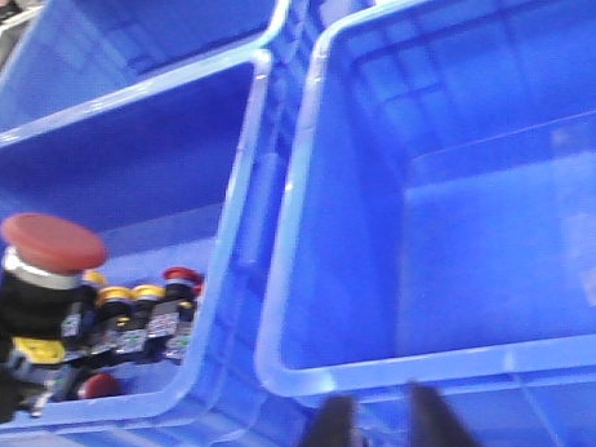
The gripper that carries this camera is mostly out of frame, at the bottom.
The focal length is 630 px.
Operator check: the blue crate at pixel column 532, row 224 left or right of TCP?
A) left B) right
B
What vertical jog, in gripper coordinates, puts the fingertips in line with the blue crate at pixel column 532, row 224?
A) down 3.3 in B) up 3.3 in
A
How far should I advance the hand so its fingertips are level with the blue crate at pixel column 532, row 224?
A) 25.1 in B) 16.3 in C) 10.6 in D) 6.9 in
B
